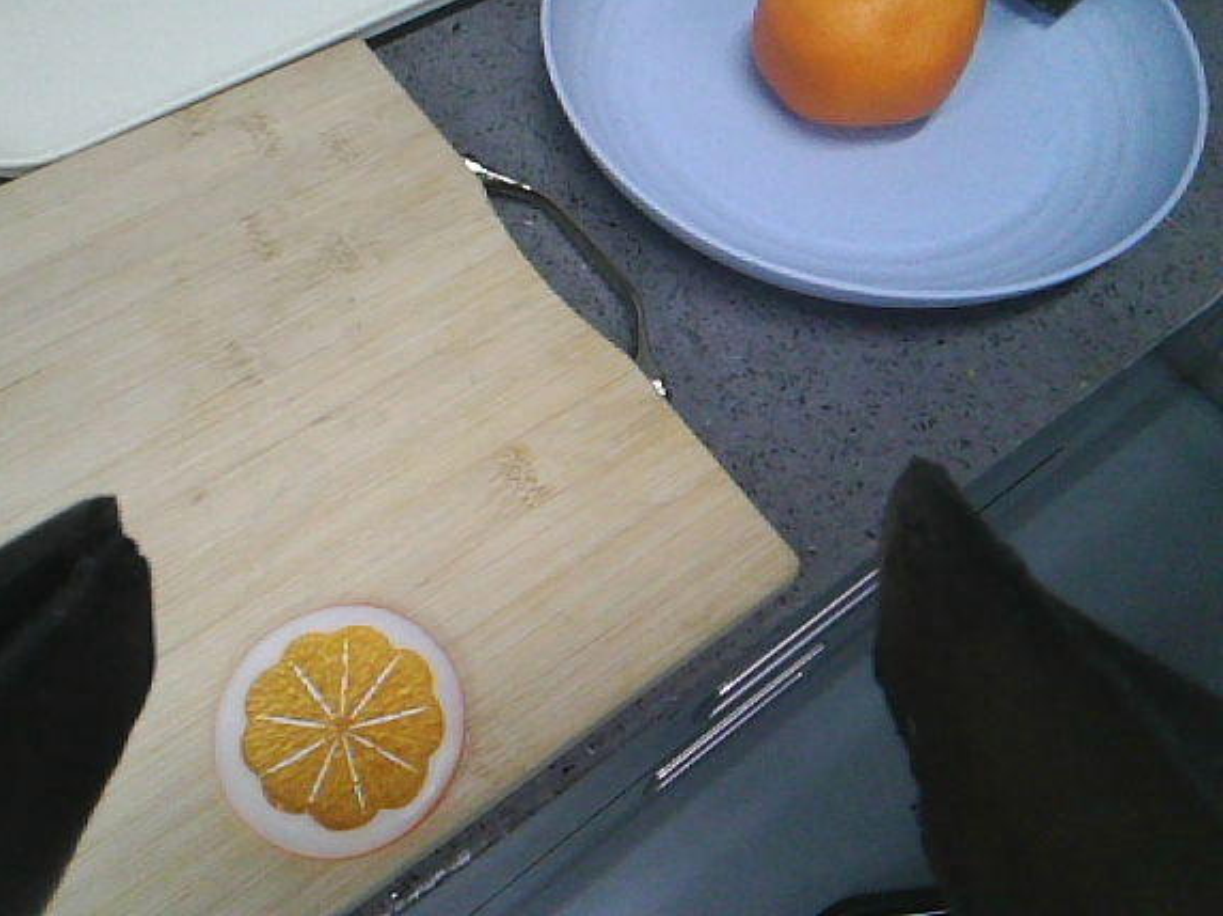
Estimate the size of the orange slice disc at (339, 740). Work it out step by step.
Physical size ≈ 5.6 cm
Opposite edges: (339, 607), (339, 857)
Apparent size = 857 − 607 = 250 px
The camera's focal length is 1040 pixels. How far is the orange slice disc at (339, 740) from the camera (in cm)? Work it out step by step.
Distance = focal length × physical size ÷ apparent size = 1040 × 5.6 ÷ 250 = 23.3 cm
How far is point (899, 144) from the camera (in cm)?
37.3
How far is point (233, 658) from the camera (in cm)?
25.9
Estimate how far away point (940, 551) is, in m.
0.09
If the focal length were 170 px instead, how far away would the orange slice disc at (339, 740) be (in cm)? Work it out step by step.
Distance = focal length × physical size ÷ apparent size = 170 × 5.6 ÷ 250 = 3.8 cm
